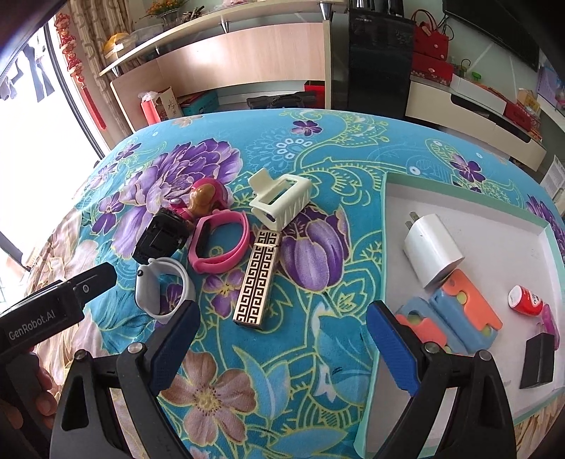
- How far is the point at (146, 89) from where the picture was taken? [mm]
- 976 mm
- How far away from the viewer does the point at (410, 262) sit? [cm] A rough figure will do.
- 15 cm
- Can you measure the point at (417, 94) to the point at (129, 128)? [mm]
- 1767 mm
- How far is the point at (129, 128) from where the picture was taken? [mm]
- 1034 mm
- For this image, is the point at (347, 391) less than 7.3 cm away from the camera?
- No
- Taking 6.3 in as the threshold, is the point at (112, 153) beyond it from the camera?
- Yes
